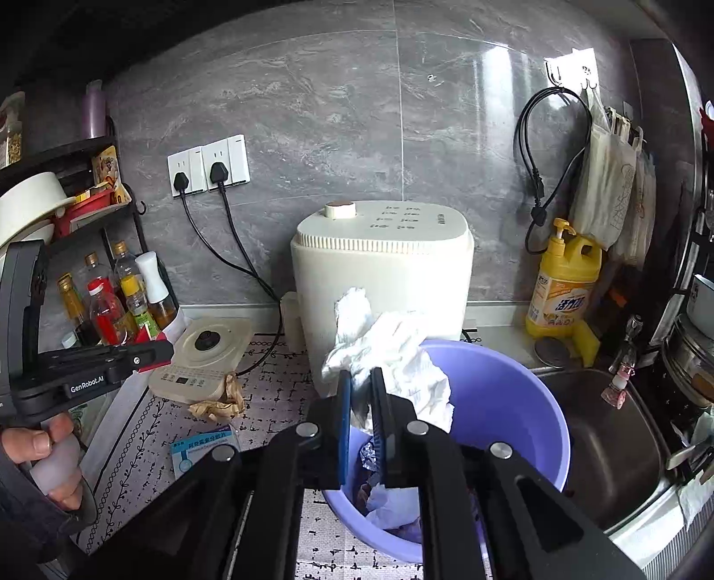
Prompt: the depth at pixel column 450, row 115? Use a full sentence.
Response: The distance from the camera to pixel column 450, row 115 is 34.2 cm.

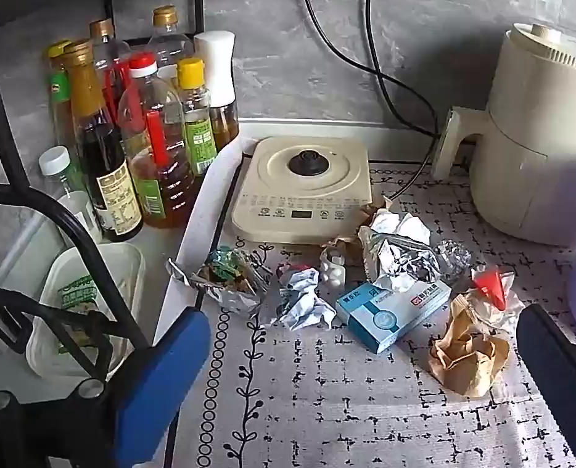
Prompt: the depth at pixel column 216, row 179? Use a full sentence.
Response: The distance from the camera to pixel column 216, row 179 is 51.9 cm.

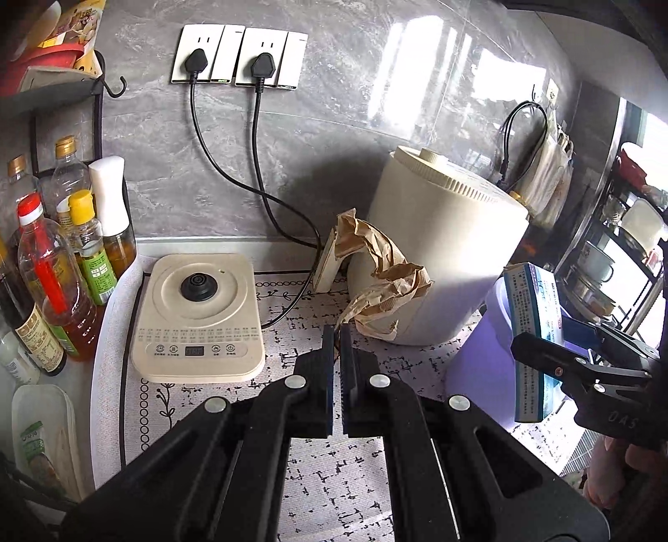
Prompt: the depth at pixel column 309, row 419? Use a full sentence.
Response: The distance from the camera to pixel column 309, row 419 is 6.8 cm.

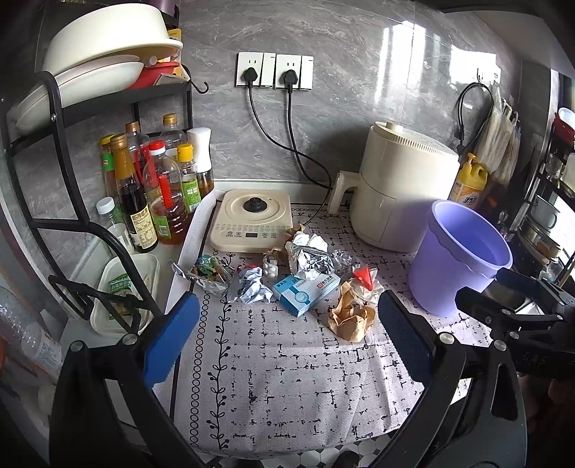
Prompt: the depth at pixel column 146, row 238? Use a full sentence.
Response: The distance from the camera to pixel column 146, row 238 is 39.4 cm.

